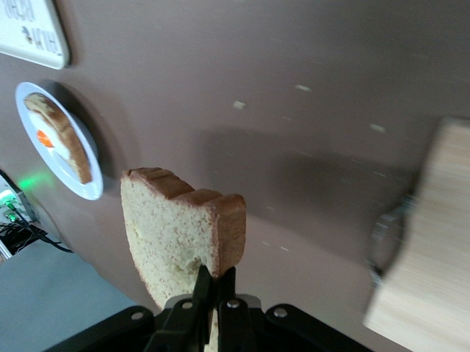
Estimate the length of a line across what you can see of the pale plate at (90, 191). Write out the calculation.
Actual size ≈ 21.5 cm
Opposite edges: (20, 84), (102, 193)
Size in the image = sqrt((102 - 20)^2 + (193 - 84)^2) = 136 px
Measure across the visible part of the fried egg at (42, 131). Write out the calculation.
Actual size ≈ 8.9 cm
Opposite edges: (29, 117), (68, 158)
Size in the image = sqrt((68 - 29)^2 + (158 - 117)^2) = 57 px
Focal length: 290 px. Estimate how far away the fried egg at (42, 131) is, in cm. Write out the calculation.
Depth = focal length * actual size / size in the image = 290 * 8.9 / 57 = 45.3 cm
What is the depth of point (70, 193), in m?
0.686
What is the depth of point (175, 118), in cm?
33.1
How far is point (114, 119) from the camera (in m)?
0.408
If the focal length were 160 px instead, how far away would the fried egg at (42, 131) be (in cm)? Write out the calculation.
Depth = focal length * actual size / size in the image = 160 * 8.9 / 57 = 25.0 cm
